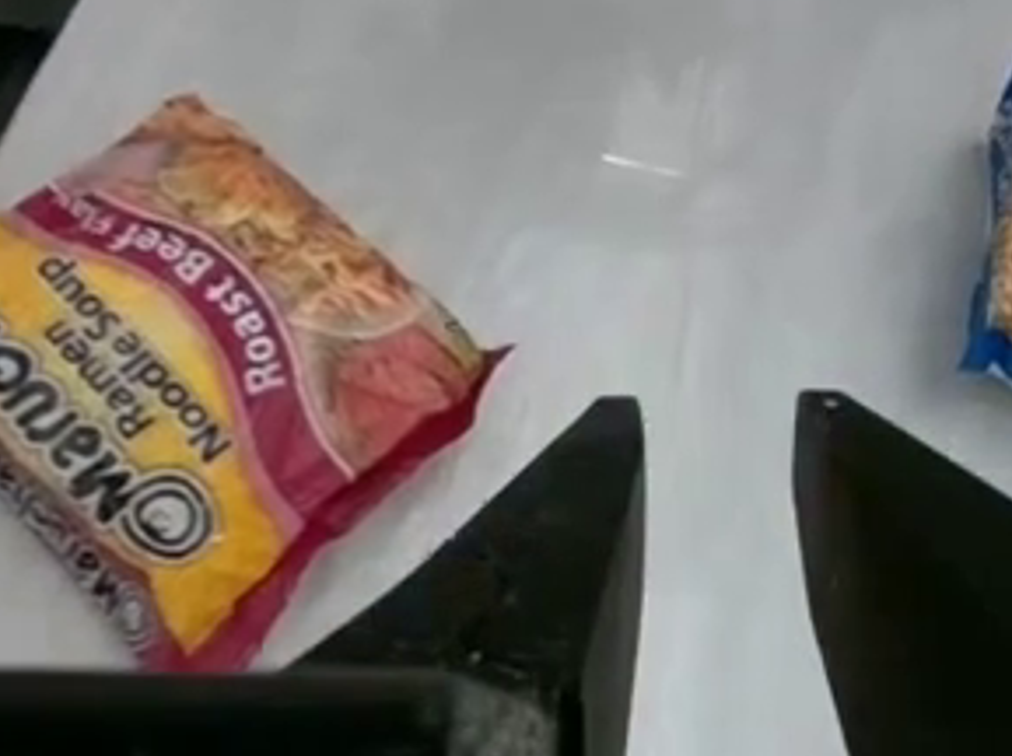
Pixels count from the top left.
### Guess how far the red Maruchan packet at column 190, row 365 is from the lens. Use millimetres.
Around 269 mm

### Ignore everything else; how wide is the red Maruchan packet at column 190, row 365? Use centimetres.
Around 11.6 cm

